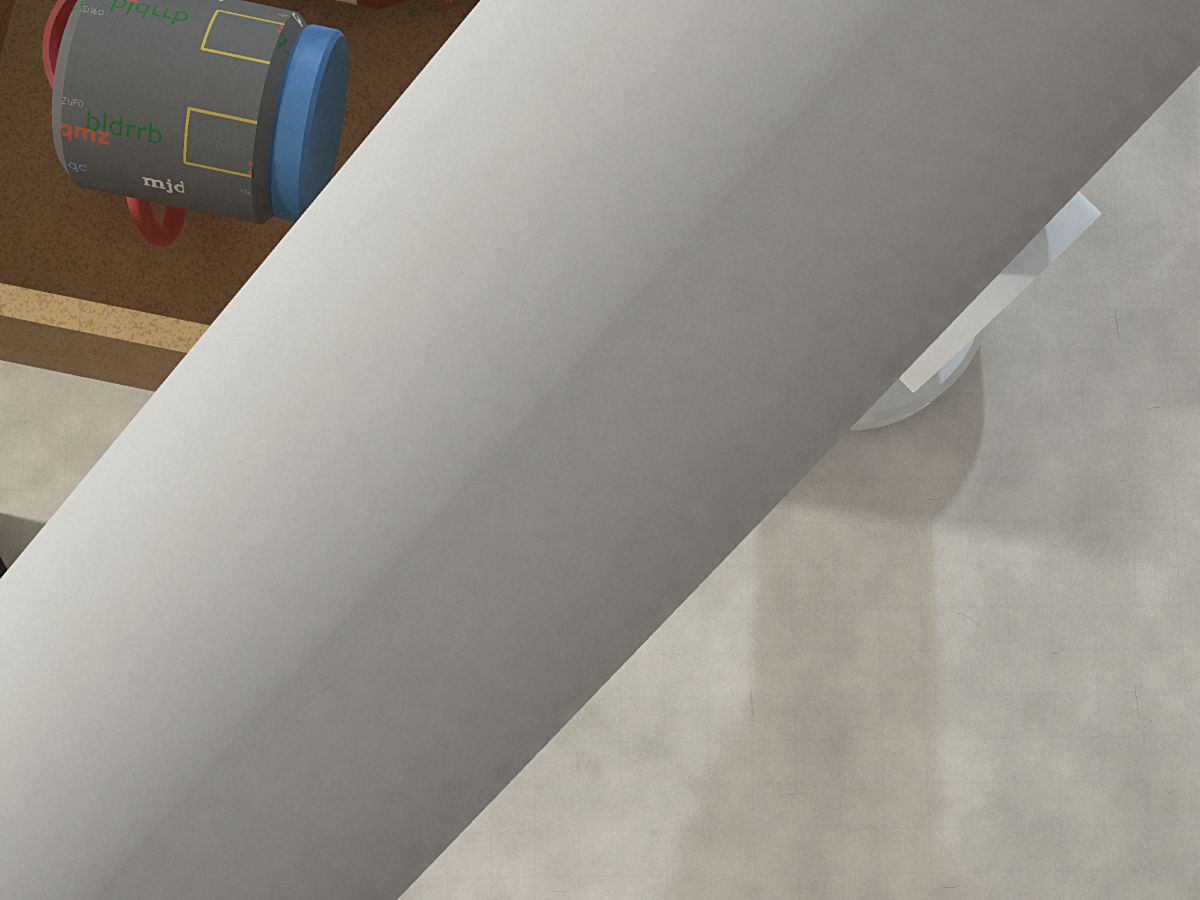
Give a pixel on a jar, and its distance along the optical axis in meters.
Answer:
(200, 105), 0.629 meters

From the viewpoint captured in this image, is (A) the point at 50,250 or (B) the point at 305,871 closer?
(B) the point at 305,871

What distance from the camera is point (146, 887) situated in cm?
21.5

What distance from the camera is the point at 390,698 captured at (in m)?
0.208

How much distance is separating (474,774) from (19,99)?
0.710 meters

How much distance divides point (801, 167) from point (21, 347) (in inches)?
24.75

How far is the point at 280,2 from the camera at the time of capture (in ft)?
2.755

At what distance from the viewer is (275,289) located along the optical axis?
8.43 inches

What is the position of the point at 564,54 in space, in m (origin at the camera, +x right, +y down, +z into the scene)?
(-0.004, -0.047, 0.194)

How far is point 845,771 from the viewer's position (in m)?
0.791

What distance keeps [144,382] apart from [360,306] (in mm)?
613

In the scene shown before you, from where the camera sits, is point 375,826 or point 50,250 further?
point 50,250

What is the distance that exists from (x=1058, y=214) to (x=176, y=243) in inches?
17.50

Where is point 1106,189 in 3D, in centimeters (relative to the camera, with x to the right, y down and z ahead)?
(25.9, -13.3, 82.7)

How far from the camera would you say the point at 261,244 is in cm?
82.3

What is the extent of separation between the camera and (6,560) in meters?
0.806

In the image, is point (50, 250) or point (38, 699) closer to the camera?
point (38, 699)

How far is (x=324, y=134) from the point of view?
2.197 ft
